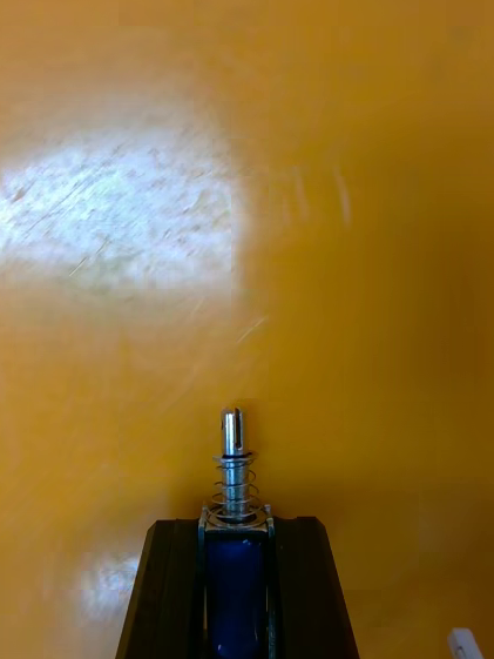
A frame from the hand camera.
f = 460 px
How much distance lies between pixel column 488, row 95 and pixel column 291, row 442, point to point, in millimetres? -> 86 millimetres
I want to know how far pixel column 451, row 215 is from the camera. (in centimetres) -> 9.9 centimetres
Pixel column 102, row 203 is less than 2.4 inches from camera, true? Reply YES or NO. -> NO
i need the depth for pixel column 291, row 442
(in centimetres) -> 10.9 centimetres
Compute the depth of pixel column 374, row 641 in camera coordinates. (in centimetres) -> 11.9 centimetres
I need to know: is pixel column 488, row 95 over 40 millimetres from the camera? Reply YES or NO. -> YES
